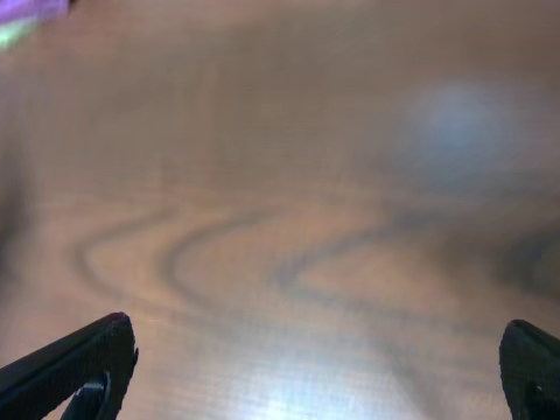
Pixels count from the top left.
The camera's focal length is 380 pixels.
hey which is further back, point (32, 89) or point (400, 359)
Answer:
point (32, 89)
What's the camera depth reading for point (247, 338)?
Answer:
0.246 meters
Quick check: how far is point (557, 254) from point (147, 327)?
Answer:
0.266 meters
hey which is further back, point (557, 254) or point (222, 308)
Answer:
point (222, 308)
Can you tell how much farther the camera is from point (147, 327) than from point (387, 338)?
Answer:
0.071 meters
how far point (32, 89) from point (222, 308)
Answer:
0.353 meters
